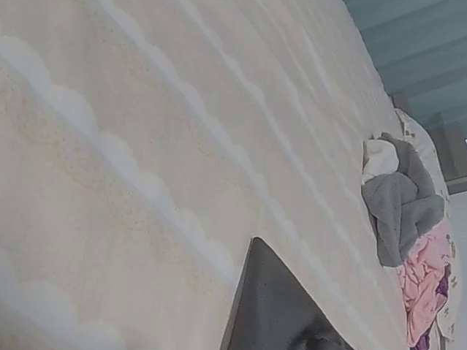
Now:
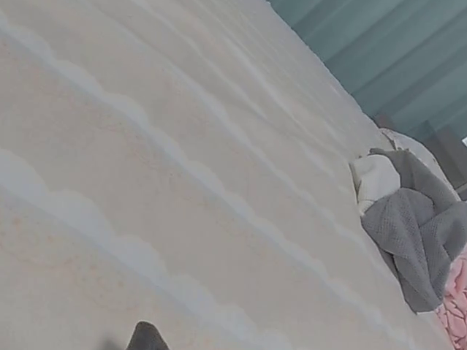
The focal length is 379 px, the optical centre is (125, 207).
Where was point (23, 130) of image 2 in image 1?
[221, 106]
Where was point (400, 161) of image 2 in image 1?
[402, 149]
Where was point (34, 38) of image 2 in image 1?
[216, 38]
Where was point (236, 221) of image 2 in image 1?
[297, 174]
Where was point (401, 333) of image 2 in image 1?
[369, 274]
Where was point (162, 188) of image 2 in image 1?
[269, 148]
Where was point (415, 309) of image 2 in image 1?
[382, 262]
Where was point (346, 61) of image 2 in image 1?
[375, 38]
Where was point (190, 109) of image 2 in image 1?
[281, 94]
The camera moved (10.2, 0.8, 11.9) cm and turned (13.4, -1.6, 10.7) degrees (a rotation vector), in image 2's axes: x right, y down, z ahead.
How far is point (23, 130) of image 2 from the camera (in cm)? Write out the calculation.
Same point in image 1: (221, 106)
Lens distortion: small
Without the rotation = (221, 106) rotated by (-13.4, 1.6, -10.7) degrees = (217, 180)
Parallax in x = 217 - 23 = 194 px
Pixels from centre = 217 - 125 = 92 px
Depth = (focal length · move right - pixels from centre · move ahead) / parallax = (379 · 10.2 - 92 · 11.9) / 194 = (3865.8 - 1094.8) / 194 = 2771 / 194 = 14.3 cm
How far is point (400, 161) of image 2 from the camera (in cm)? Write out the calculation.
Same point in image 1: (402, 149)
Lens distortion: too large to triangulate
Estimated depth ≈ 46.5 cm
